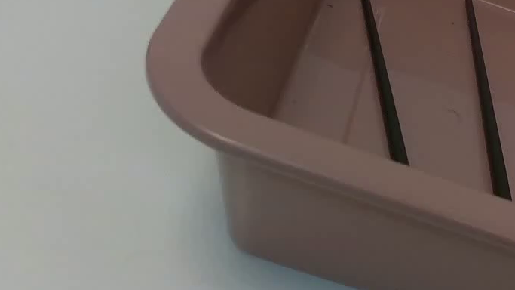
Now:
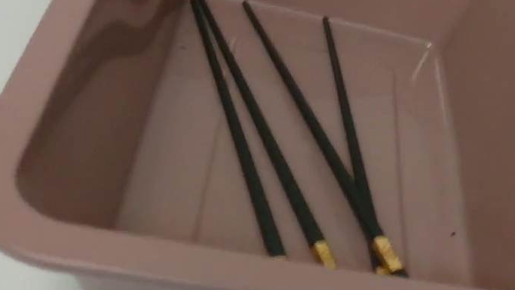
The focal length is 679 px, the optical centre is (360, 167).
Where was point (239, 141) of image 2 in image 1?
[379, 98]
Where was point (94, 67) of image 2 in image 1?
out of view
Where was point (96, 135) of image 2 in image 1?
[256, 55]
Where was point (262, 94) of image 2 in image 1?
[404, 59]
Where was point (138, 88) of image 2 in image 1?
[290, 27]
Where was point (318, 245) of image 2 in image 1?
hidden
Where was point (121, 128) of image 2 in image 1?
[273, 59]
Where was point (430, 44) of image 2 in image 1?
out of view
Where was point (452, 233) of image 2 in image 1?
out of view
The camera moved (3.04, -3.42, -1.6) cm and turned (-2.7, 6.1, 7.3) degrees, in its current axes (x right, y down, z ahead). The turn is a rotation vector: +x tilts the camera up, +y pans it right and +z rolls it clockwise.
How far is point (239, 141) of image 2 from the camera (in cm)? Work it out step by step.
Same point in image 1: (379, 98)
Lens distortion: small
With the camera's turn undone = (379, 98) rotated by (2.7, -6.1, -7.3) degrees = (296, 68)
Disparity in y = 68 − 141 = -73 px
Pixels from centre = 68 − 167 = -99 px
Depth = (focal length × move down − pixels from centre × move ahead) / disparity = (679 × (-3.42) − (-99) × (-1.6)) / (-73) = (-2322.18 − 158.4) / (-73) = -2480.58 / (-73) = 34.0 cm
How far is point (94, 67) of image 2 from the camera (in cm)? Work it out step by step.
Same point in image 1: out of view, so can't triangulate
Depth by eye ≈ 25.7 cm
